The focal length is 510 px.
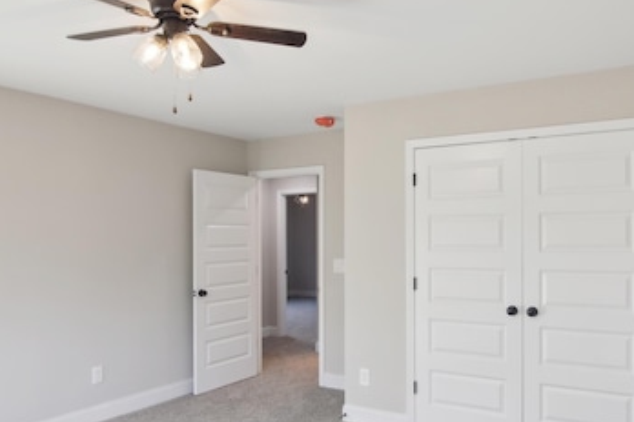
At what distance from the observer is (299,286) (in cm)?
1171

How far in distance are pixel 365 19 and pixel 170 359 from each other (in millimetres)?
3592

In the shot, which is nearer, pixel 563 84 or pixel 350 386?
pixel 563 84

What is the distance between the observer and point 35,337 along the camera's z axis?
3.86 metres

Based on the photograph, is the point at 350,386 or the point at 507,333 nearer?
the point at 507,333

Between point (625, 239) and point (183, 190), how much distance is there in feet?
12.3

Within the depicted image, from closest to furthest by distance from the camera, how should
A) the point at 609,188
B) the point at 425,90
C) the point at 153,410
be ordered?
the point at 609,188 < the point at 425,90 < the point at 153,410

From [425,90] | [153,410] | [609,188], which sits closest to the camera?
[609,188]

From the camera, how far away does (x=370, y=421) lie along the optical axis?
12.7ft

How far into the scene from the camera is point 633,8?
2.25 metres

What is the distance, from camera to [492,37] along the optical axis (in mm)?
2644

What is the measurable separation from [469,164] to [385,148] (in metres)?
0.68

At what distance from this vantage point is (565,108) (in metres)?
3.20

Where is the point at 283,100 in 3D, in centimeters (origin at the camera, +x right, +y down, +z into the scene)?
(-24, -84, 399)

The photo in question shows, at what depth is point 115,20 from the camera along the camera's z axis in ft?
8.52

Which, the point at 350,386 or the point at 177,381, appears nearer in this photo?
the point at 350,386

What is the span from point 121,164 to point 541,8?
3.47m

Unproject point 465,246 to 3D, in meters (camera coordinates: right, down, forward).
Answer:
(1.06, 0.26, 3.51)

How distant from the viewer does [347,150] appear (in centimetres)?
406

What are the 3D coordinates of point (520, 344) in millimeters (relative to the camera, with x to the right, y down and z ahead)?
(1371, 901, 3266)

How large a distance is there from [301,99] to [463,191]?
1411mm

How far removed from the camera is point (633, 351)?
2.90 meters

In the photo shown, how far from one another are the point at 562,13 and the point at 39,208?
365cm
